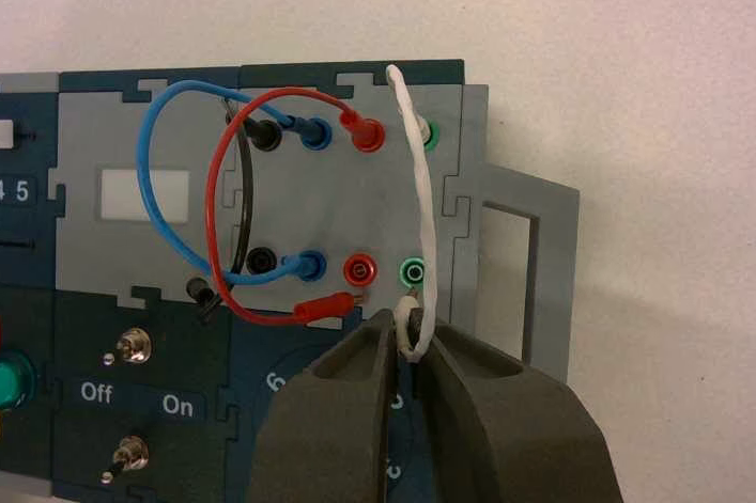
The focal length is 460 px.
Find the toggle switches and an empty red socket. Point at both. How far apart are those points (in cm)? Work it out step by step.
Toggle switches: at (133, 346), depth ≈ 21.3 cm
Empty red socket: at (359, 268), depth ≈ 19.4 cm
Gap in the image plane ≈ 11.4 cm
Depth gap = 21.3 - 19.4 = 1.9 cm
Distance = sqrt(gap in the image plane^2 + depth gap^2) = sqrt(11.4^2 + 1.9^2) = 11.6 cm
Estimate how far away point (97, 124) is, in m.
0.222
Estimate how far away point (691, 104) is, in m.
0.242
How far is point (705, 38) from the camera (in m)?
0.240
